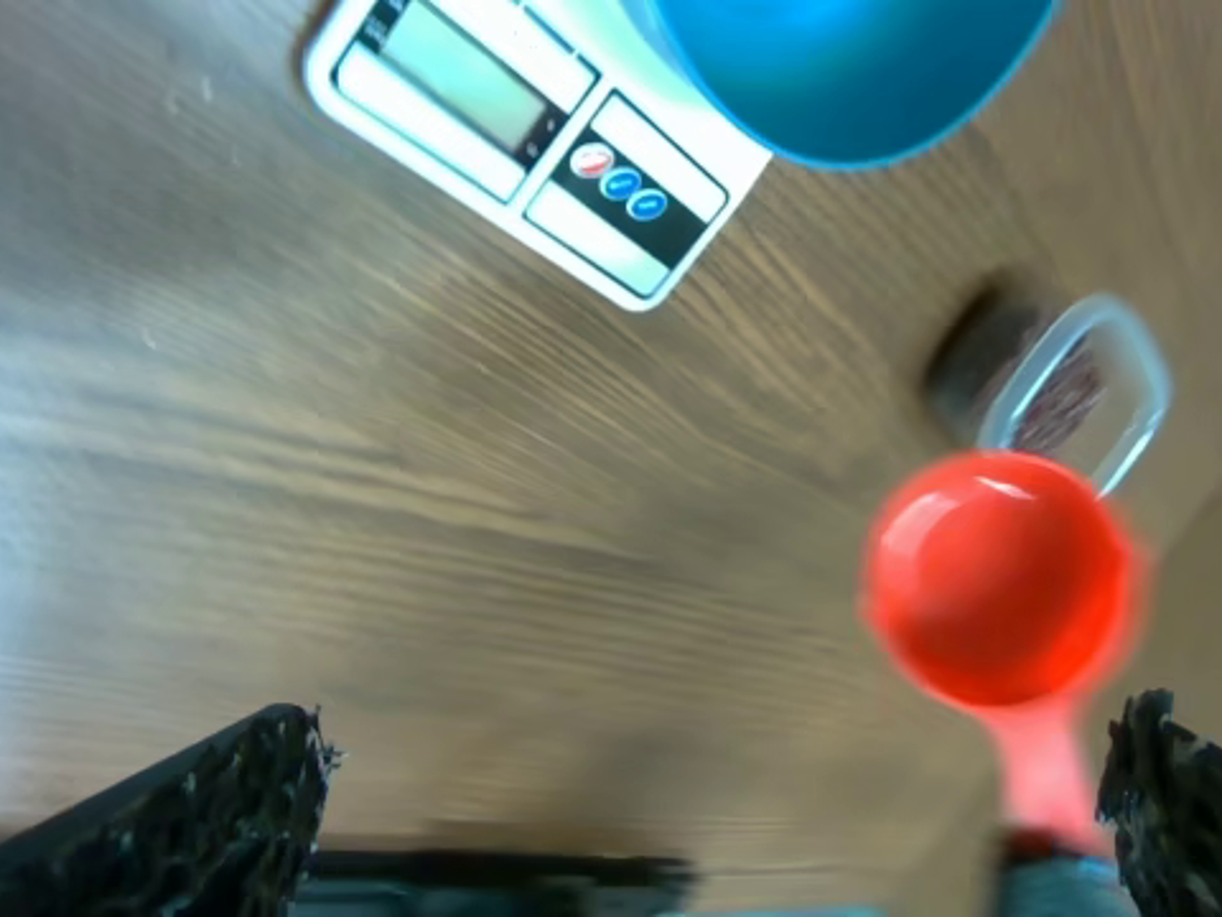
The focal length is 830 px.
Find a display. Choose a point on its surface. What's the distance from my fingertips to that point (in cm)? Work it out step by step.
Where the fingertips would meet: at (720, 753), depth ≈ 9.5 cm
Display: at (428, 49), depth ≈ 24.8 cm
Ahead = object depth - fingertip depth = 24.8 - 9.5 = 15.3 cm
Right of the fingertips ≈ -9.0 cm
Down from the fingertips ≈ -15.8 cm
Total distance = √(ahead² + right² + down²) = √(15.3² + (-9.0)² + (-15.8)²) = 23.8 cm
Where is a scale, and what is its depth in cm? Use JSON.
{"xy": [518, 98], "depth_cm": 26.9}
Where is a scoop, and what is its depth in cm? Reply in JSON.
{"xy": [1006, 564], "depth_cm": 22.2}
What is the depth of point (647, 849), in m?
0.579
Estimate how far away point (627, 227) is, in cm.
31.7
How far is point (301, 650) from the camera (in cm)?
34.6
